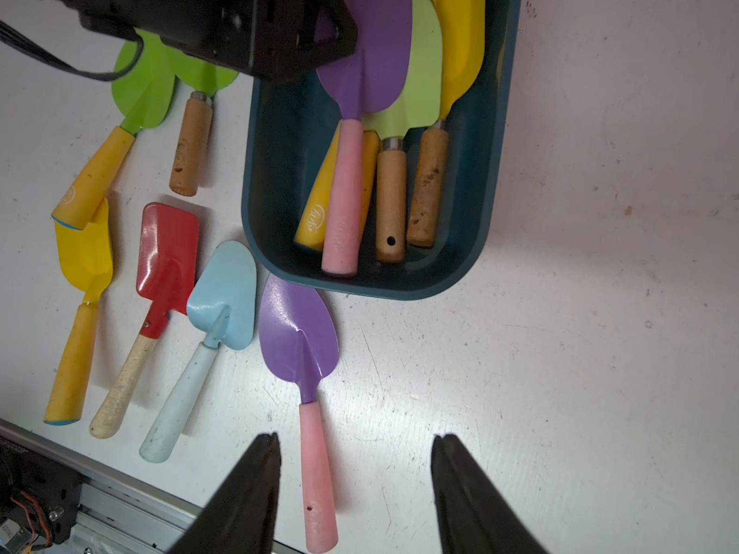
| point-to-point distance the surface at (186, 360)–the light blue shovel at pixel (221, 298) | 3 inches. |
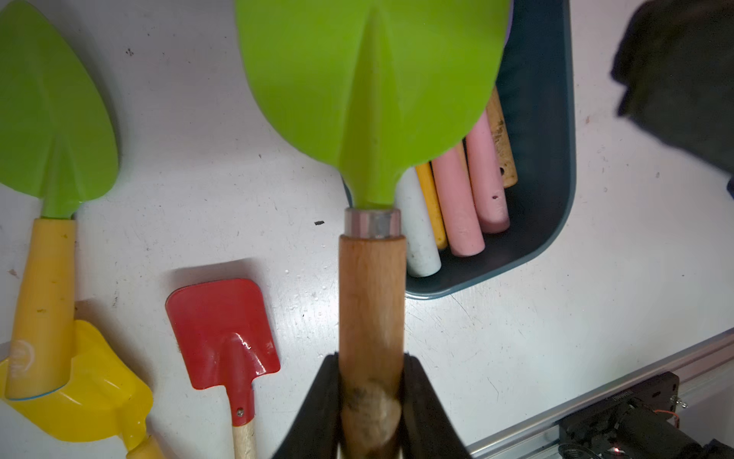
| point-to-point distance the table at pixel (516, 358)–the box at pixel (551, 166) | 8 inches. |
